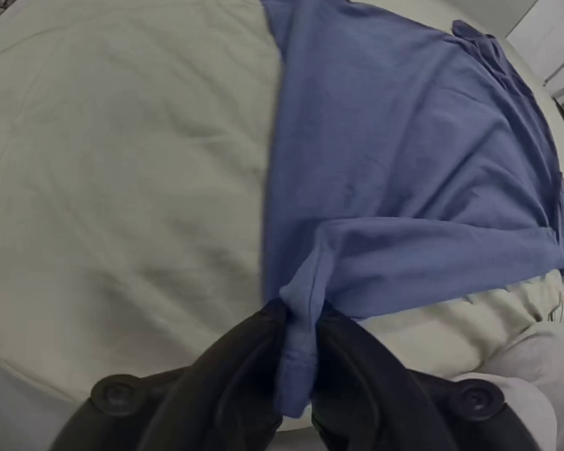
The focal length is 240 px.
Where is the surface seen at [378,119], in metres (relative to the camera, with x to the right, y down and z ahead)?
(0.076, -0.083, 0.166)

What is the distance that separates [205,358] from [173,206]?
8.7cm

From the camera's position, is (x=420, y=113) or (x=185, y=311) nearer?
(x=185, y=311)

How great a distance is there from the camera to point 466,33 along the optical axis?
27.8 cm

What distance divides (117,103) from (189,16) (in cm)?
12.5

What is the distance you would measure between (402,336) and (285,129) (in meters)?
0.158

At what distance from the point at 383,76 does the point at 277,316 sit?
0.709ft

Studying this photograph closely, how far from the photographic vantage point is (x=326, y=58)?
0.173 metres

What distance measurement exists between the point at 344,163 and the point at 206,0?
24.1 centimetres

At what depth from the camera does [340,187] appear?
145 mm

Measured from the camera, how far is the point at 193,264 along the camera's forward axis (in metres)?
0.123

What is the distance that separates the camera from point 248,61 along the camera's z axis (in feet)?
0.528

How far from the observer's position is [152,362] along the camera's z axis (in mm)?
110

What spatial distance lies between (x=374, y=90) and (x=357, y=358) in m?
0.199

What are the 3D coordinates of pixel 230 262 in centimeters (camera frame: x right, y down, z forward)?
(-2.8, 2.0, 12.7)

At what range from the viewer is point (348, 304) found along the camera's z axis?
114mm

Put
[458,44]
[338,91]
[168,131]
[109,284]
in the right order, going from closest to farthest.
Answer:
[109,284] → [168,131] → [338,91] → [458,44]

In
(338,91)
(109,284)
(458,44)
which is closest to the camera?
(109,284)

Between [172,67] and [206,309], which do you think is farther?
[172,67]

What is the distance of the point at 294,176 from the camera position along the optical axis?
0.137 meters

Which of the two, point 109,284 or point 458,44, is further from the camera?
point 458,44

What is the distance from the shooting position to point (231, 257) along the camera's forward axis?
0.420ft

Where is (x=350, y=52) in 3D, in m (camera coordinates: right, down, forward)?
(0.063, -0.163, 0.182)
